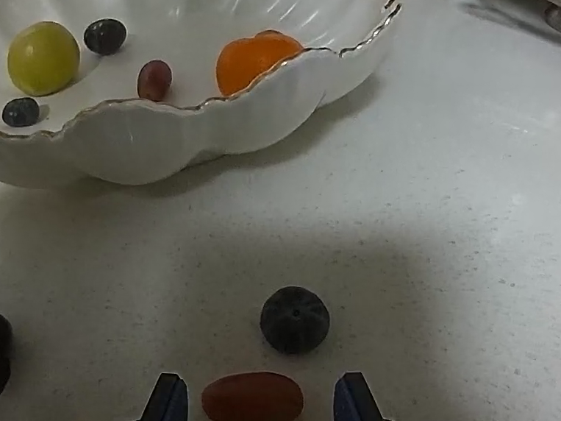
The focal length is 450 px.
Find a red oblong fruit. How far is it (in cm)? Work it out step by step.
Position in the image: (251, 400)
Endpoints: (201, 400), (303, 400)
Apparent span = 303 − 201 = 102 px
Actual span ≈ 3.0 cm
Depth = focal length × actual span ÷ apparent span = 450 × 3.0 ÷ 102 = 13.2 cm
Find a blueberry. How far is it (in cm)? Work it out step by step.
Position in the image: (296, 320)
Endpoints: (270, 296), (318, 345)
Apparent span = √((318 − 270)² + (345 − 296)²) = 69 px
Actual span ≈ 2.2 cm
Depth = focal length × actual span ÷ apparent span = 450 × 2.2 ÷ 69 = 14.3 cm
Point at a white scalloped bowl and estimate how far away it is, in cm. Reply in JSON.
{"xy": [181, 1], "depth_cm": 30.5}
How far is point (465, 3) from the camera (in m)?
0.357
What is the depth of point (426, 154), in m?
0.210
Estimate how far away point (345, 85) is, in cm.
17.9
